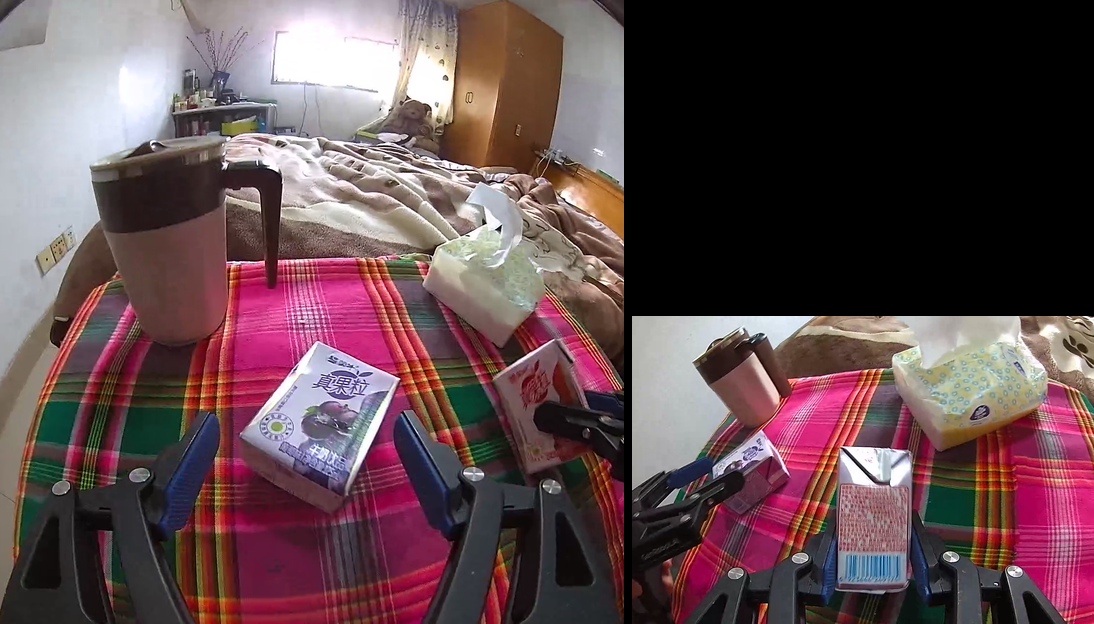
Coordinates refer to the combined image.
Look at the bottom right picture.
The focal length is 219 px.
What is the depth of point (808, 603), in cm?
6.6
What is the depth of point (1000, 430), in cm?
17.3
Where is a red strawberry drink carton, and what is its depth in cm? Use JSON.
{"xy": [872, 518], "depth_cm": 9.5}
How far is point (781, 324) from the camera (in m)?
1.137
